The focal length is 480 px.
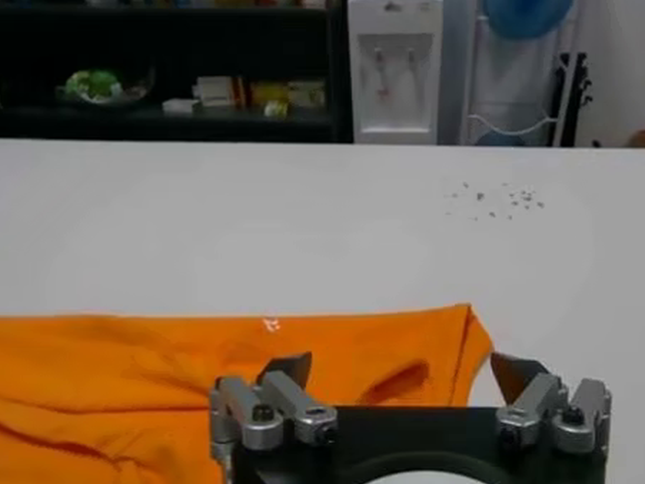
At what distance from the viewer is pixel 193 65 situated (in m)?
2.064

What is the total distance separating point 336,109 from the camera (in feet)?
5.857

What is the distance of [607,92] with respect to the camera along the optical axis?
174.0 cm

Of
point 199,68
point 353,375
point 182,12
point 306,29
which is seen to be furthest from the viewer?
point 199,68

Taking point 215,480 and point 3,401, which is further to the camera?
point 3,401

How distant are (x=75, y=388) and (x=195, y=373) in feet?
0.276

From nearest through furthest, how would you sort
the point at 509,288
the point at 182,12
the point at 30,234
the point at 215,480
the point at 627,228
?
the point at 215,480, the point at 509,288, the point at 627,228, the point at 30,234, the point at 182,12

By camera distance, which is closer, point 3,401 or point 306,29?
point 3,401

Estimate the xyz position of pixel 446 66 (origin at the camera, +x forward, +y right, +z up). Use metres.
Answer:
(1.820, 0.489, 0.685)

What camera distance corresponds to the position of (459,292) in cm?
40.5

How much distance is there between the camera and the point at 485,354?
1.121 feet

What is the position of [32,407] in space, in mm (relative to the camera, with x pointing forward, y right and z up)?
(346, -197, -114)

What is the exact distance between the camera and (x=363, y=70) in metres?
1.573

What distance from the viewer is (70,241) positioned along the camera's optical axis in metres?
0.534

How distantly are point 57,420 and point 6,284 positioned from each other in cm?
20.3

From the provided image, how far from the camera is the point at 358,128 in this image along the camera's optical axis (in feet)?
5.504

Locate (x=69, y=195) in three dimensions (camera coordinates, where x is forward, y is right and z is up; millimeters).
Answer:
(629, -311, 57)

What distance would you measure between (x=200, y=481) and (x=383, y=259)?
251 millimetres

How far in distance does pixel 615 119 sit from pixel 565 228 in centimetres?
167.2

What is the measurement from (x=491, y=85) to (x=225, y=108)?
107.0cm

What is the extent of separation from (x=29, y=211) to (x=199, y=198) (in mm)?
198

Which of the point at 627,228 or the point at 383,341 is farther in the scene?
the point at 627,228

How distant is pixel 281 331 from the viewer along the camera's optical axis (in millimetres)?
383
